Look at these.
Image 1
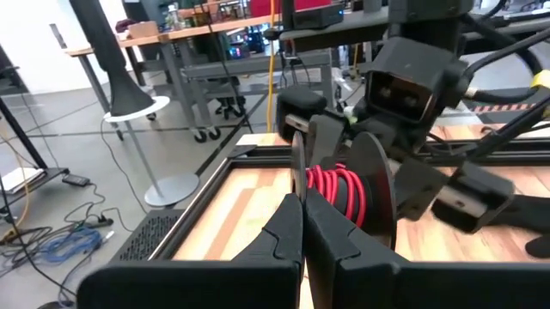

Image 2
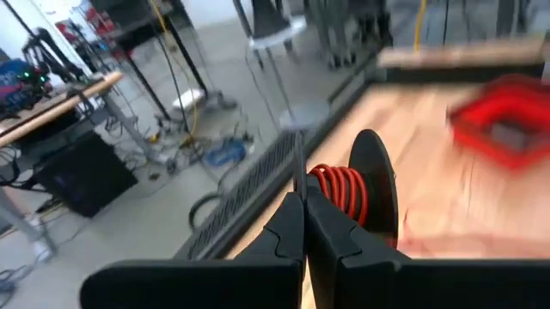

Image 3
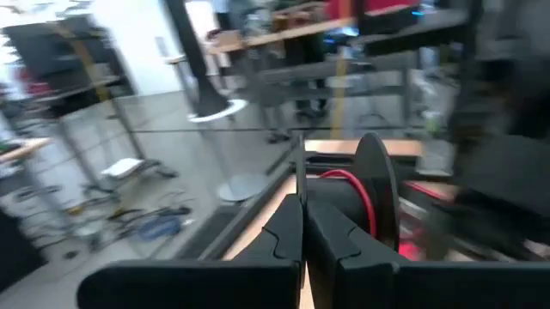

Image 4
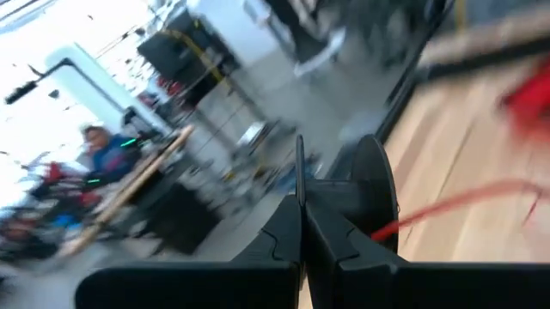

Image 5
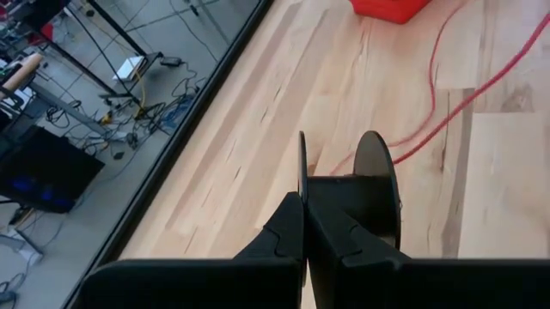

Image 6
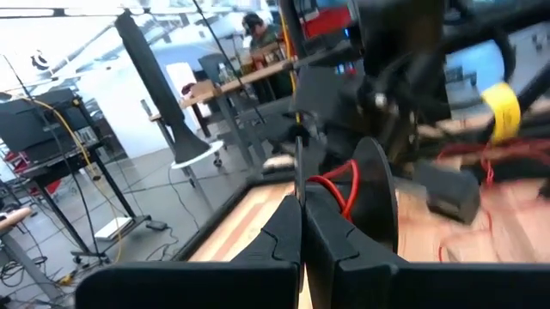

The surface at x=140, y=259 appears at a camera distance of 2.2 m.
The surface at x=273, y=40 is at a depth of 2.2 m.
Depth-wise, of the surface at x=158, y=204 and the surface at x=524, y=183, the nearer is the surface at x=524, y=183.
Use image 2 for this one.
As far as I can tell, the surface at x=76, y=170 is 2.0 m from the camera.
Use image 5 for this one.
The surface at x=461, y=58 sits 0.3 m from the camera.
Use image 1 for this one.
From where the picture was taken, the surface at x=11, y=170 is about 2.4 m away.
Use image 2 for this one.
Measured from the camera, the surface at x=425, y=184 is 0.4 m away.
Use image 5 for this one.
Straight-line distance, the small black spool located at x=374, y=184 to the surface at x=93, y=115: 3.1 m.
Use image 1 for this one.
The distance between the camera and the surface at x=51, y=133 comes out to 3.5 m.
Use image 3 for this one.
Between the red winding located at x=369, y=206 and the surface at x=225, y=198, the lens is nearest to the red winding located at x=369, y=206.
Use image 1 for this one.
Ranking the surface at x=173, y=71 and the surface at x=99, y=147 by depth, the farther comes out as the surface at x=99, y=147.
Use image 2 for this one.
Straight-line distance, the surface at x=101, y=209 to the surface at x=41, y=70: 1.1 m.
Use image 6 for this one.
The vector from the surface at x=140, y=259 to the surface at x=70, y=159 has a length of 1.0 m.
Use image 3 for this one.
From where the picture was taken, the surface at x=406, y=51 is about 0.8 m away.
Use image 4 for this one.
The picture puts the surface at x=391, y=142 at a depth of 0.5 m.
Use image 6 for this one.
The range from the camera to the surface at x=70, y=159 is 2.3 m.
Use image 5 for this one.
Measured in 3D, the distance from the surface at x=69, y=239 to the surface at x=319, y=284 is 2.3 m.
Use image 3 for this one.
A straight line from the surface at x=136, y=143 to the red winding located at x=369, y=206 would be 3.0 m long.
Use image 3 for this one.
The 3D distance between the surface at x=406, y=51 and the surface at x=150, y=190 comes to 2.3 m.
